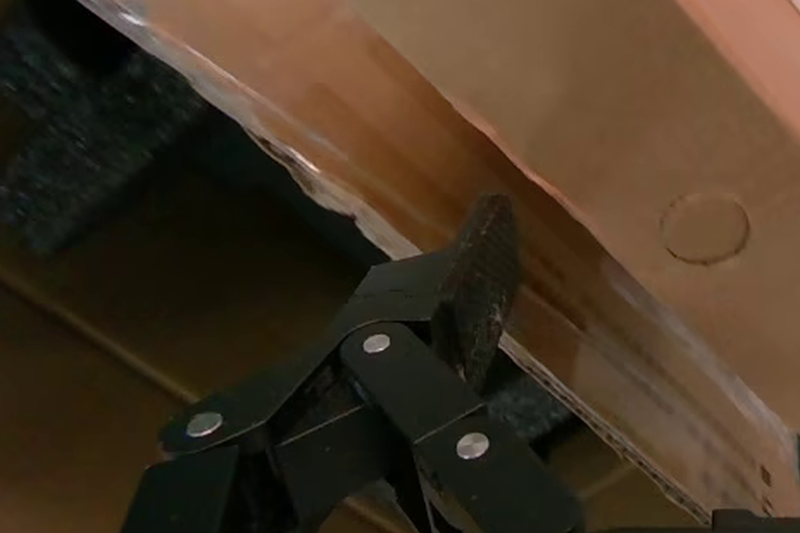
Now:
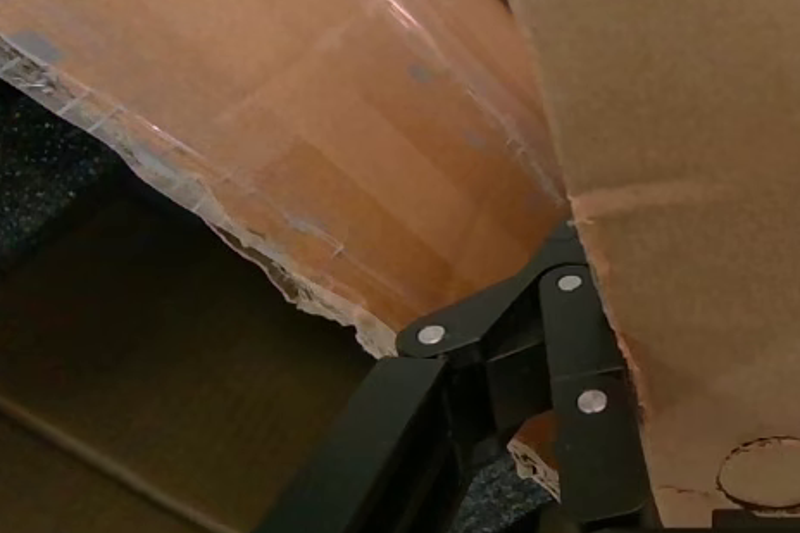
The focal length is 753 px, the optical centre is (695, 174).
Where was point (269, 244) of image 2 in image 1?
[292, 148]
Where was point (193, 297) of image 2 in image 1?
[246, 254]
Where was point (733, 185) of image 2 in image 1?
[577, 71]
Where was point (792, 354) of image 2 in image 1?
[634, 196]
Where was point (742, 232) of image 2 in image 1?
[587, 104]
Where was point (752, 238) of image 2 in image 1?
[595, 109]
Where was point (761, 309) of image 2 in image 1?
[608, 162]
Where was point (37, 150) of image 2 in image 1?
[120, 118]
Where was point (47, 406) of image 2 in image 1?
[128, 337]
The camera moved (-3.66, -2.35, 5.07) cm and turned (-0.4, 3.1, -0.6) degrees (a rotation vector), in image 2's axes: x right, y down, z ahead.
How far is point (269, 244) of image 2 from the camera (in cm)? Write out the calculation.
Match in image 1: (292, 148)
Lens distortion: small
With the camera's turn undone = (292, 148) rotated by (0.4, -3.1, 0.6) degrees = (238, 137)
Disparity in y = 137 - 244 = -107 px
Pixels from centre = 137 - 174 = -37 px
Depth = (focal length × move down - pixels from centre × move ahead) / disparity = (753 × (-2.35) - (-37) × 5.07) / (-107) = (-1769.55 - (-187.59)) / (-107) = -1581.96 / (-107) = 14.8 cm
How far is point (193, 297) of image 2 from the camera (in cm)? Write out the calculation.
Match in image 1: (246, 254)
Lens distortion: small
With the camera's turn undone = (246, 254) rotated by (0.4, -3.1, 0.6) degrees = (188, 246)
Disparity in y = 246 - 297 = -51 px
Pixels from centre = 246 - 174 = 72 px
Depth = (focal length × move down - pixels from centre × move ahead) / disparity = (753 × (-2.35) - 72 × 5.07) / (-51) = (-1769.55 - 365.04) / (-51) = -2134.59 / (-51) = 41.9 cm
